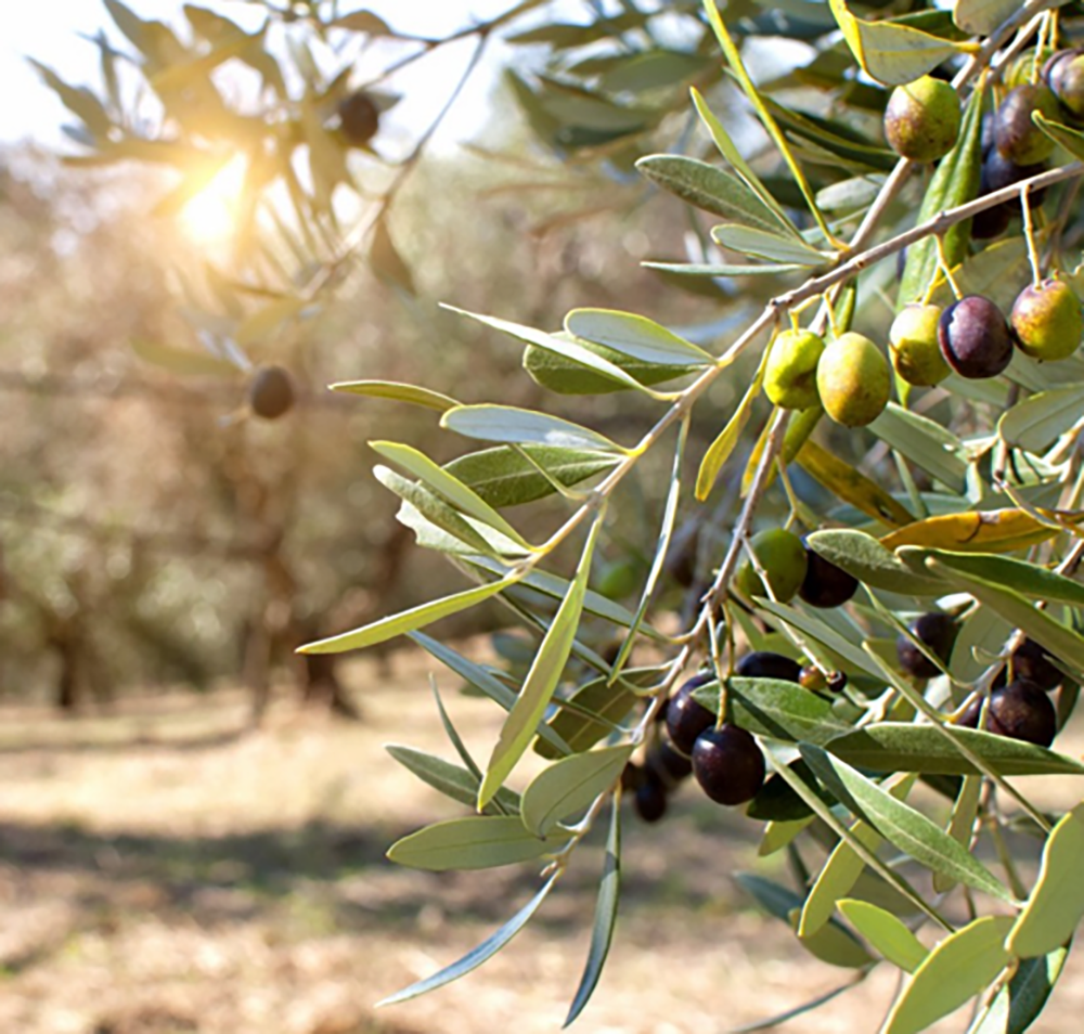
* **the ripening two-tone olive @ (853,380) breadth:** 0.6 in
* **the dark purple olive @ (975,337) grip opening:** 0.6 in
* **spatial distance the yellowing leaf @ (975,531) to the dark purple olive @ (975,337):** 1.6 in
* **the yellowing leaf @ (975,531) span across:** 0.3 in
